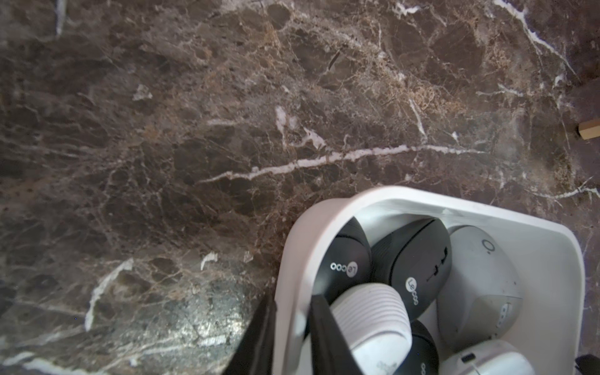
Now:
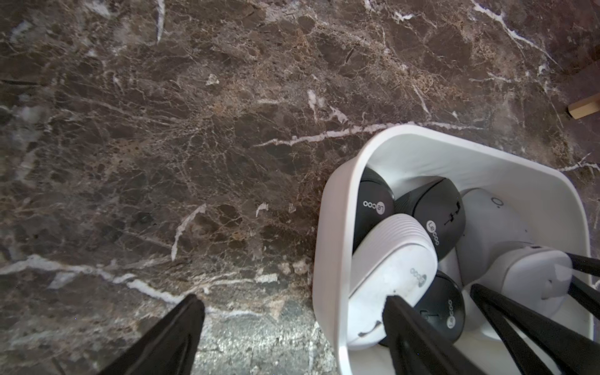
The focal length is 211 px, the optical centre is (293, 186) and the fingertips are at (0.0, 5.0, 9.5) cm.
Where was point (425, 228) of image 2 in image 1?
[404, 292]
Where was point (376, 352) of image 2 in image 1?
out of view
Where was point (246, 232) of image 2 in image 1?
[187, 290]
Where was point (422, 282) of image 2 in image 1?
[391, 370]
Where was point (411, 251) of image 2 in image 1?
[380, 343]
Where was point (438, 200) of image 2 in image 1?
[423, 250]
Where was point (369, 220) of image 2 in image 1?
[337, 284]
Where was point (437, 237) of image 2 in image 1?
[416, 296]
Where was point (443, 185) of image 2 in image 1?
[431, 229]
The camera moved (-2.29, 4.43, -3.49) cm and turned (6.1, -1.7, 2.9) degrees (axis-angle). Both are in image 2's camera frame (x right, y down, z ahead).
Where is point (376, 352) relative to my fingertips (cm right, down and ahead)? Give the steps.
Same point in image 1: out of view, so can't triangulate
Depth ≈ 16.0 cm
Right of the camera ≈ 6.4 cm
Down from the camera ≈ 11.9 cm
From the fingertips = (right, down, depth) - fingertips = (6.4, 11.9, 16.0) - (0.0, 5.0, 9.5) = (6.4, 6.9, 6.5) cm
Between the fingers? no
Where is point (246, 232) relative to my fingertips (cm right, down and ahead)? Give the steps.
Same point in image 1: (187, 290)
Lens distortion: small
Without the rotation = (187, 290) rotated by (-6.1, 1.7, -2.9) degrees = (195, 323)
Disparity in y = 323 - 232 = 91 px
Pixels from centre = 323 - 186 = 137 px
Depth = (focal length × move down - pixels from centre × move ahead) / disparity = (211 × 4.43 - 137 × (-3.49)) / 91 = (934.73 - (-478.13)) / 91 = 1412.86 / 91 = 15.5 cm
Right of the camera ≈ -3.5 cm
Down from the camera ≈ 3.2 cm
From the fingertips = (right, down, depth) - fingertips = (-3.5, 3.2, 15.5) - (0.0, 5.0, 9.5) = (-3.5, -1.8, 6.0) cm
Between the fingers? no
